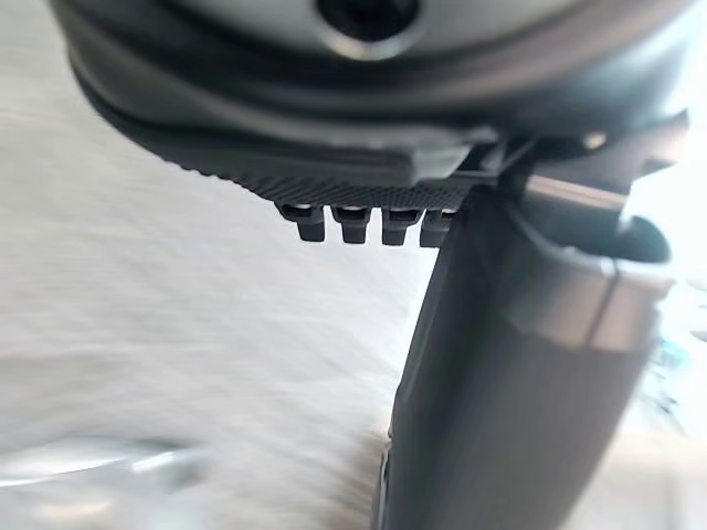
Question: From pixel (167, 367), how far is pixel (127, 130)? Answer in centimeters.
Answer: 63.3

Question: What distance is pixel (199, 440) from the camera at? Answer in centimeters.
Answer: 58.3

Question: Relative to the camera, is pixel (124, 146) farther off than pixel (508, 237)? Yes or no?
Answer: yes

Question: How far does the camera sit from pixel (127, 130)? Answer in centimeters.
Answer: 5.1

Question: How far from pixel (508, 237) is pixel (199, 440)? Answer in centimeters.
Answer: 68.3

Question: Let me know the depth of pixel (684, 159). Answer in centimeters.
Answer: 4.4

Question: How far is pixel (167, 367) from me, looking through this camera? Answer in centimeters.
Answer: 57.5

Question: From the camera, how far is pixel (340, 189)? Answer in centimeters.
Answer: 6.3

